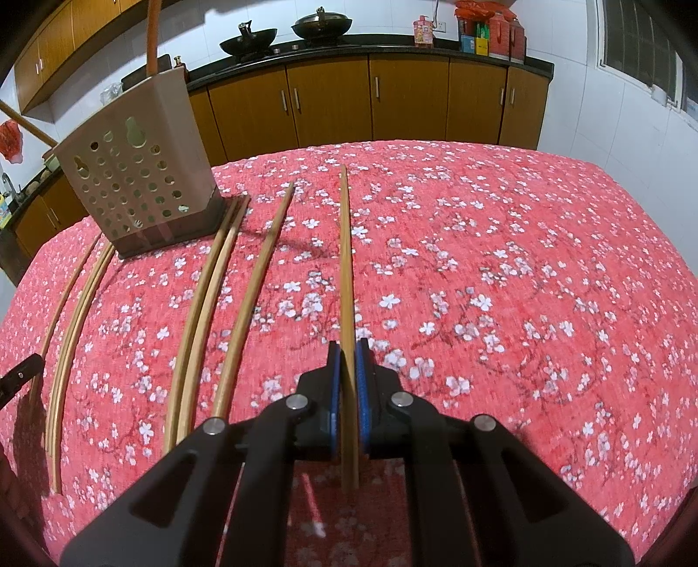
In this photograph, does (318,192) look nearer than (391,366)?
No

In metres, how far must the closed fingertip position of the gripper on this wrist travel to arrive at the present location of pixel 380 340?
0.019

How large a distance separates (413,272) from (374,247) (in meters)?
0.034

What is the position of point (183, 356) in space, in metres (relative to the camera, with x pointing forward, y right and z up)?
(0.132, -0.097, -0.042)

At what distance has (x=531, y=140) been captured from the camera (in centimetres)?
127.9

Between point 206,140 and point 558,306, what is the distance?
1.464 m

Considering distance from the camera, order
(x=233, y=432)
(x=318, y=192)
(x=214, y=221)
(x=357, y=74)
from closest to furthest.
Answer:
(x=233, y=432), (x=214, y=221), (x=318, y=192), (x=357, y=74)

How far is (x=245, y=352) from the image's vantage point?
13.6 cm

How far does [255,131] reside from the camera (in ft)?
3.635

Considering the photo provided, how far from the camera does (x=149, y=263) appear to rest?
19.4 centimetres

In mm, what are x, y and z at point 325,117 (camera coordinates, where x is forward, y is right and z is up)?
(1122, -111, 817)

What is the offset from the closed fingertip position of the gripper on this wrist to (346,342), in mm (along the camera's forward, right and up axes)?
(3, -2, 8)

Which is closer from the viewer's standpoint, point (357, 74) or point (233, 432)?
point (233, 432)

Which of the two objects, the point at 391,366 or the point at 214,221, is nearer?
the point at 391,366

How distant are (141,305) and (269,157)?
23.2 centimetres

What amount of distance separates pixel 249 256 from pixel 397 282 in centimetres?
10.6

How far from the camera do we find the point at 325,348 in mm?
135

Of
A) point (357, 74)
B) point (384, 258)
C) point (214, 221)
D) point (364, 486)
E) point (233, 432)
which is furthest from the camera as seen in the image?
point (357, 74)

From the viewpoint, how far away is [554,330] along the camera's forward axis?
0.126m

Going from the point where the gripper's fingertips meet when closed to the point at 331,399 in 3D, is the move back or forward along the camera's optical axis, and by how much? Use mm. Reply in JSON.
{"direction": "back", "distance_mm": 50}

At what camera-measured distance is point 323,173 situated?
0.846 ft

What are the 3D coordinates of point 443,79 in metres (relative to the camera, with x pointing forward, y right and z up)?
(1.002, 0.482, 1.045)

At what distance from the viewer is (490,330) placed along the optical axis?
133 mm

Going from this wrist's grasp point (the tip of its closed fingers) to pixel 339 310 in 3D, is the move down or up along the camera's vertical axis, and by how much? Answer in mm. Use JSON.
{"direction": "up", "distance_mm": 22}

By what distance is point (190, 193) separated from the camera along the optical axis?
0.179 meters

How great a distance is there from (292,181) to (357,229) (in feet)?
0.342

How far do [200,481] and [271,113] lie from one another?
4.494ft
